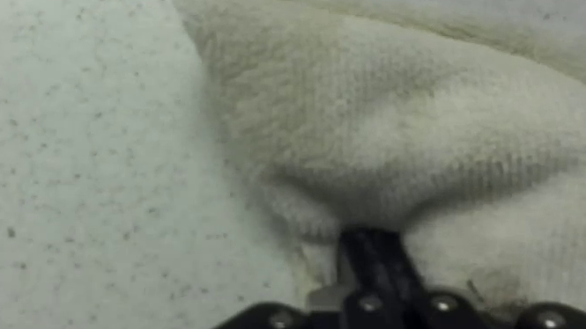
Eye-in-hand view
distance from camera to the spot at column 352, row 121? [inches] That's 6.1 inches.
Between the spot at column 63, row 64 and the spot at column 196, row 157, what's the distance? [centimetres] ~4.8 centimetres
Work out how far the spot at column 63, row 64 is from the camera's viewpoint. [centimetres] I'd say 18.5 centimetres.
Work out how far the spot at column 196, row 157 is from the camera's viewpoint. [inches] Roughly 7.2 inches from the viewpoint.
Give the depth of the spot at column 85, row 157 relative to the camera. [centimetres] Looks like 18.1 centimetres.
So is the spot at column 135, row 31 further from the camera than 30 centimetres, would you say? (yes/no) no
